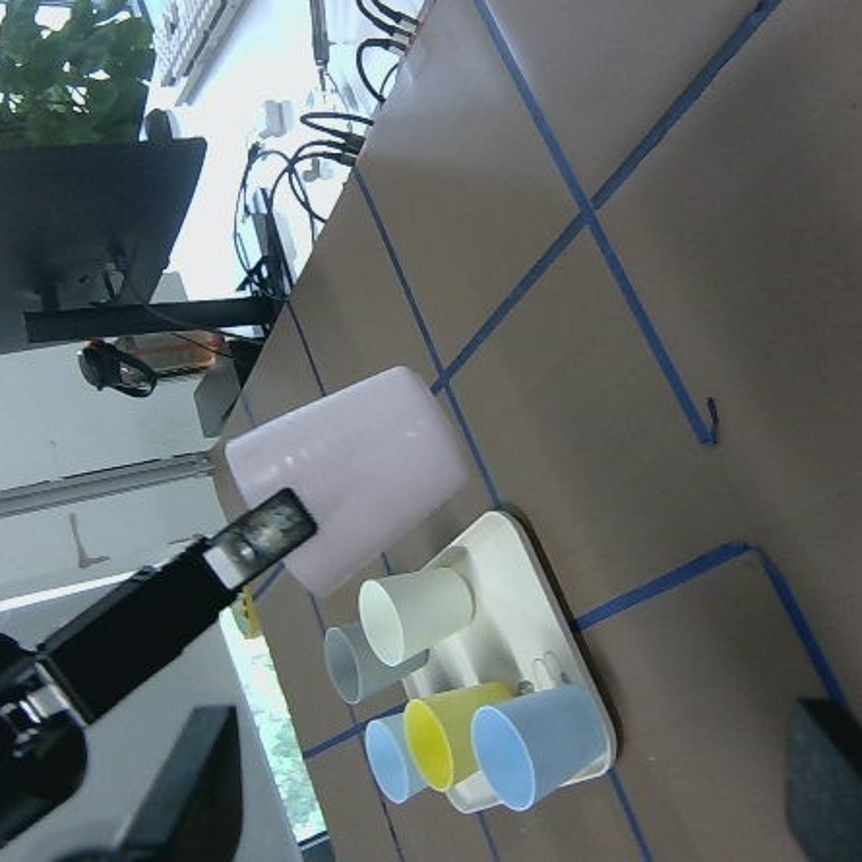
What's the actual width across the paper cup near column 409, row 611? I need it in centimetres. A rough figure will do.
To grasp the paper cup near column 409, row 611, the gripper must open about 7 cm.
